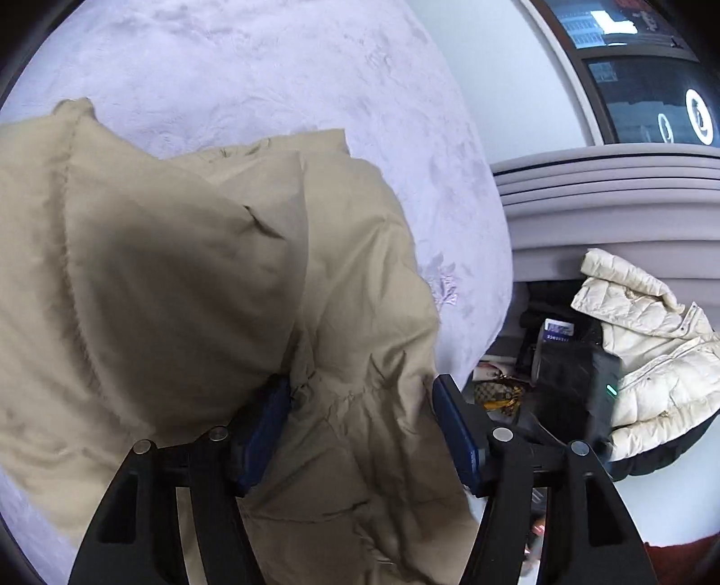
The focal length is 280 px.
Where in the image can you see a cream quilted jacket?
[648, 351]

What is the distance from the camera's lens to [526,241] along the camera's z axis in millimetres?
806

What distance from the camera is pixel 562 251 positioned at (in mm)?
756

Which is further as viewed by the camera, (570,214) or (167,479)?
(570,214)

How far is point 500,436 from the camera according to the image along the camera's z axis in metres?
0.07

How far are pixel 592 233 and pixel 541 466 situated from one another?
94.3 centimetres

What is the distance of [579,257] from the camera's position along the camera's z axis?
0.72 metres

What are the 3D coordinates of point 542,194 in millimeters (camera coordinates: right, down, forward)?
(576, -360, 693)

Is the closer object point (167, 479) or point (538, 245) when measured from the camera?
point (167, 479)

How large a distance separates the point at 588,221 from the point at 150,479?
40.55 inches

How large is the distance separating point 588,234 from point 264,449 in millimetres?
991

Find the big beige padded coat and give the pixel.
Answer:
[189,252]

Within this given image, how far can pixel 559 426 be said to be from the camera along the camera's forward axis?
2.307 ft

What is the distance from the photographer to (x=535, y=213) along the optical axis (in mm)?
740

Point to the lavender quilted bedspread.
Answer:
(279,59)

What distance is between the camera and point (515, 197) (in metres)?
0.75

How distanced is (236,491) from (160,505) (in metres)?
0.03

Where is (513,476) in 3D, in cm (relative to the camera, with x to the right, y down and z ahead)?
(4.1, 4.5, 5.6)

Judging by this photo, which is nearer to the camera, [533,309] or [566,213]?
[566,213]

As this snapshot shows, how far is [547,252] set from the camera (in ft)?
2.61
